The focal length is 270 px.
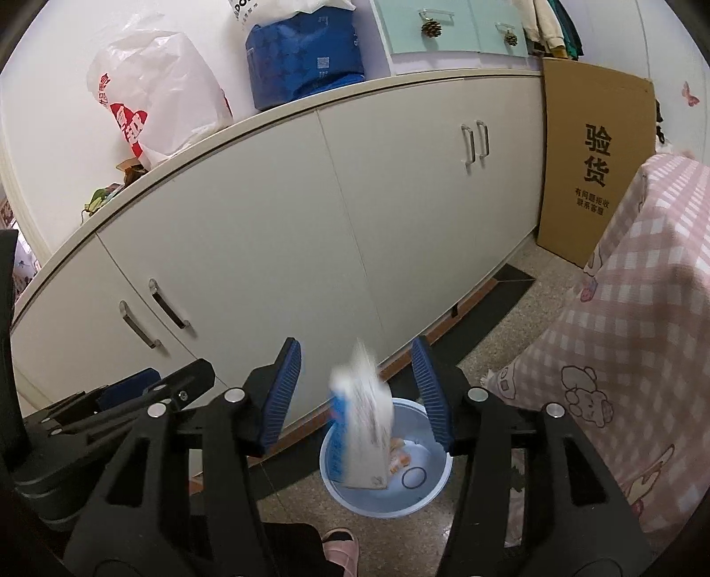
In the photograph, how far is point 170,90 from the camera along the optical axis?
1.039ft

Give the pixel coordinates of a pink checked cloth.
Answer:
[630, 337]

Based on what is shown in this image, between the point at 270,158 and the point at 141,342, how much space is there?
0.38 meters

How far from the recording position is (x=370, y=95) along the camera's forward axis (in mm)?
397

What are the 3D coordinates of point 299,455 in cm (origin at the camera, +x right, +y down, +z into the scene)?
(-17.0, 55.0, 68.1)

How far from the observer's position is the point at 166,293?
1.172ft

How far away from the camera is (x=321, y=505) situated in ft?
1.79

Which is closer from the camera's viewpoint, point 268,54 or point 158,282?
point 158,282

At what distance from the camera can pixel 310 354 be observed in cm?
60.1

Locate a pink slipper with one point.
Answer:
[339, 548]

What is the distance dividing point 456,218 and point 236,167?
0.54 metres

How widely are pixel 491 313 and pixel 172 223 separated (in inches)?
38.04

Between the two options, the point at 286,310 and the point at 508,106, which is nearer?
the point at 286,310

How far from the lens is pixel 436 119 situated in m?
0.49

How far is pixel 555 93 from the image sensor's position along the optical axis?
61.0 centimetres

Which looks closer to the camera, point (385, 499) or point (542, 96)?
point (385, 499)

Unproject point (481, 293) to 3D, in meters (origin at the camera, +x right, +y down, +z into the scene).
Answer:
(0.477, 0.077, 0.964)

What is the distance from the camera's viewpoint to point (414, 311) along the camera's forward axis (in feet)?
2.49

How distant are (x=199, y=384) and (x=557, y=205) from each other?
1238mm
